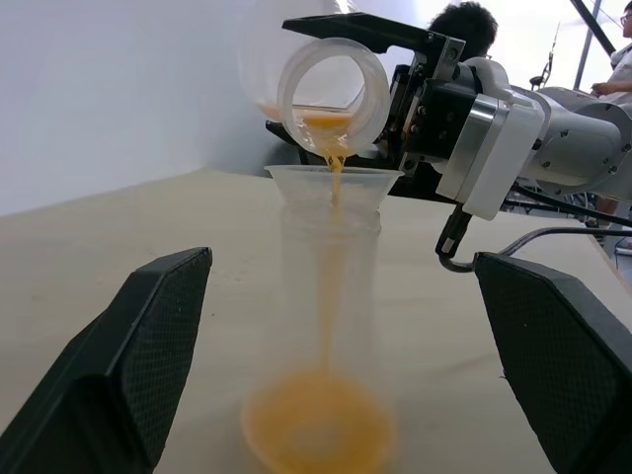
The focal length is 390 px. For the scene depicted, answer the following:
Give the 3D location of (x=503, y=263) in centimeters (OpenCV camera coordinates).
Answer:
(4.3, 0.6, 8.9)

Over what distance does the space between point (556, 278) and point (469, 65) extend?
6.65 inches

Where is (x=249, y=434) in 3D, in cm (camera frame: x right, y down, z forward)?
(-3.9, 11.7, 23.0)

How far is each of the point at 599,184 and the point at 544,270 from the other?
0.199 meters

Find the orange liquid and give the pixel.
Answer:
(332,158)

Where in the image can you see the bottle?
(330, 325)

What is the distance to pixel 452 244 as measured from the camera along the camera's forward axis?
0.211 m

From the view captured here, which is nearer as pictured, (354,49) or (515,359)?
(515,359)

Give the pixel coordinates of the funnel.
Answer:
(334,182)

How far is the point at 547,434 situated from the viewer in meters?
0.071

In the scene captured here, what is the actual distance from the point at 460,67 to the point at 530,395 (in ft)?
0.565

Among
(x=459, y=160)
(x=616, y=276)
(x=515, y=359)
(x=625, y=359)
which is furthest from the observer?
(x=616, y=276)

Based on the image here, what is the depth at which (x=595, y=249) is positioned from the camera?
0.584 m

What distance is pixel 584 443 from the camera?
0.206 feet

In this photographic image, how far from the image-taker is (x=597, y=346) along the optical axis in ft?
0.199

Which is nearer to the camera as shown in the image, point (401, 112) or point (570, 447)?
point (570, 447)

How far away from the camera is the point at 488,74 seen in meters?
0.192

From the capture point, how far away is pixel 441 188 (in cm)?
18.8

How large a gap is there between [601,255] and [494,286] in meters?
0.609

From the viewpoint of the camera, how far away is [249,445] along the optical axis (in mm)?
222
